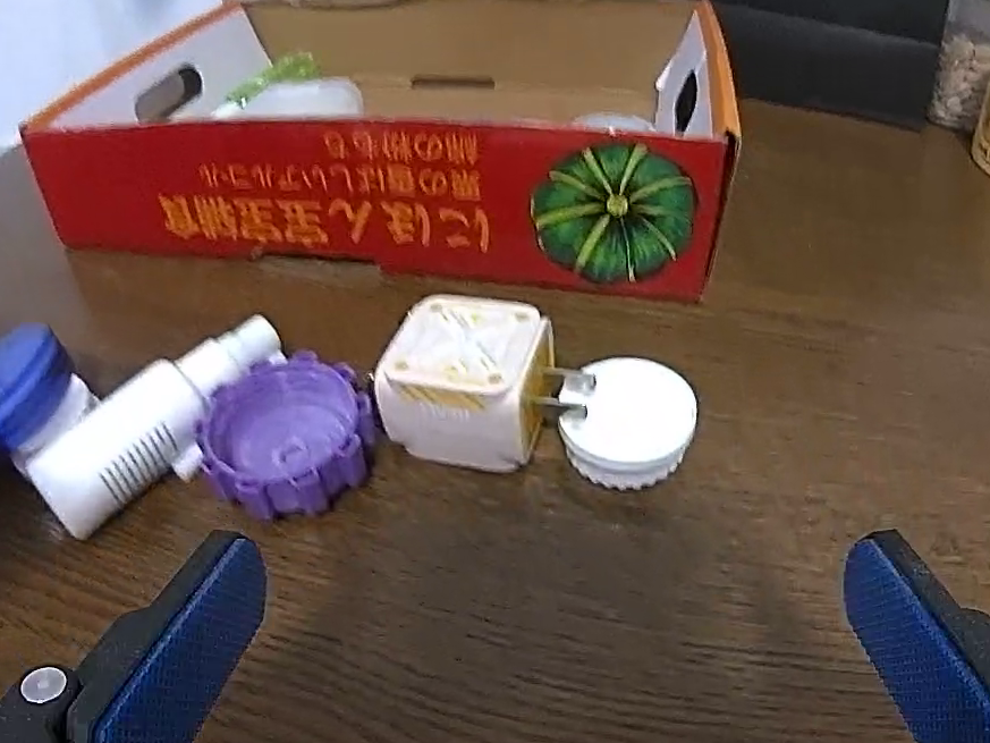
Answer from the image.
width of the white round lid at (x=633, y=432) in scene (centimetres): 4
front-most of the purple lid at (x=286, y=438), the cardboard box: purple lid
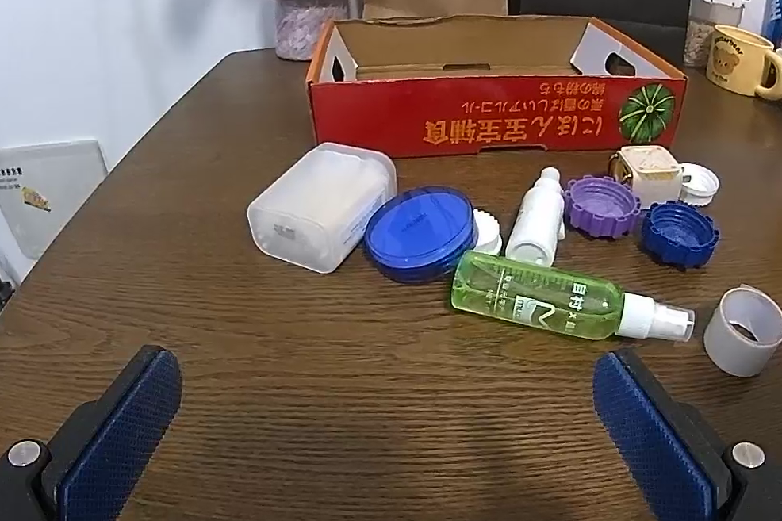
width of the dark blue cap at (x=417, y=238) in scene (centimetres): 6
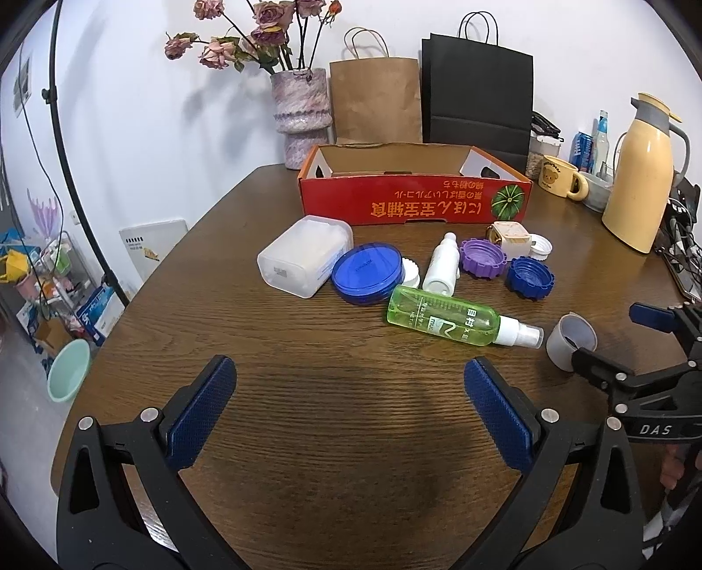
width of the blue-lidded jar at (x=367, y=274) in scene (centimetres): 6
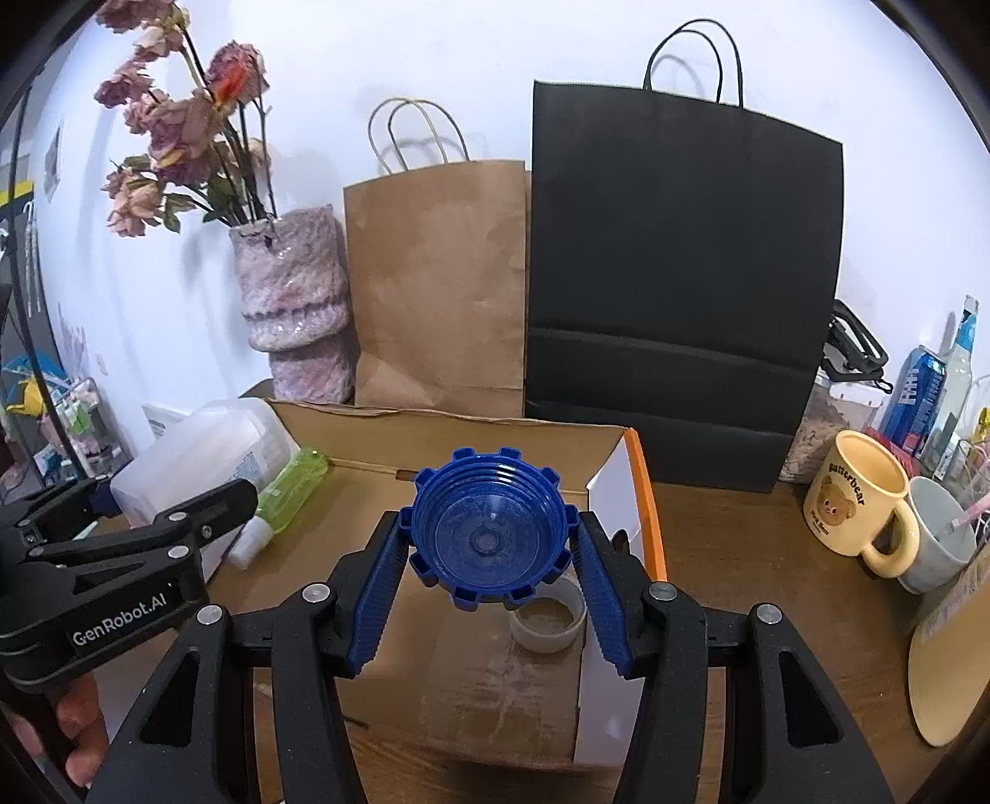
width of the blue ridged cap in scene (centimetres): 5
